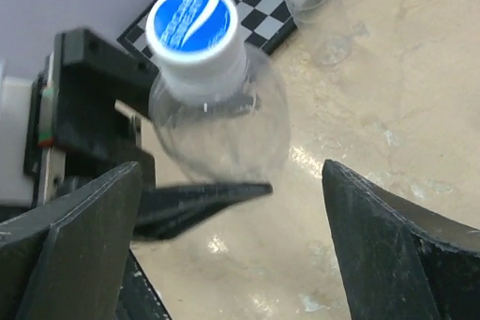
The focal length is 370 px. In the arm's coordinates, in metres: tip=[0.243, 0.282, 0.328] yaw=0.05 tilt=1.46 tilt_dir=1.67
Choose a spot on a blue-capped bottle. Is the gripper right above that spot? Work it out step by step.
Blue-capped bottle: at (218, 105)
Spot straight below the gripper: (229, 169)
Offset right in the picture ≈ 0.011 m, after correcting for the viewing angle (in raw pixels, the point is left of the landing spot)
Offset up in the picture ≈ 0.007 m
Picture right, in the arm's axes = (cos(yaw), sin(yaw)) = (cos(0.05), sin(0.05)) = (0.999, 0.050)
Picture up, in the arm's axes = (-sin(yaw), cos(yaw)) = (-0.050, 0.999)
Move = offset right × picture right + offset up × picture up = 0.011 × (0.999, 0.050) + 0.007 × (-0.050, 0.999) = (0.011, 0.008) m
Goal = tip + move = (0.243, 0.282) + (0.011, 0.008) = (0.254, 0.290) m
Distance to move = √(0.011² + 0.008²) = 0.014 m
Lined up (within 0.02 m)? 0.014 < 0.02, so yes
